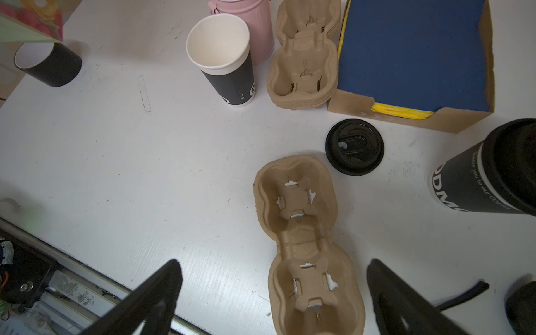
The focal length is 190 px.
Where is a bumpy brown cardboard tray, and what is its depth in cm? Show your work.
Position in the image: (304, 66)
Opposite edges: (276, 53), (337, 55)
Size in the image = sqrt((337 - 276)**2 + (55 - 53)**2) = 61 px
Physical size ~ 9.5 cm
Depth = focal length * physical size / size in the image = 190 * 9.5 / 61 = 29.6 cm
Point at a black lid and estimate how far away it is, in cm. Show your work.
Position in the image: (354, 142)
Opposite edges: (334, 167), (374, 127)
Size in the image = sqrt((374 - 334)**2 + (167 - 127)**2) = 57 px
Physical size ~ 8.3 cm
Depth = focal length * physical size / size in the image = 190 * 8.3 / 57 = 27.7 cm
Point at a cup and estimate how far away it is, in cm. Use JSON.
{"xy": [218, 37], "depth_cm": 26.1}
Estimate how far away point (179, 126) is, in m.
0.35
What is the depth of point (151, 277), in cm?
7.6
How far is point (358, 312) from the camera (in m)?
0.21
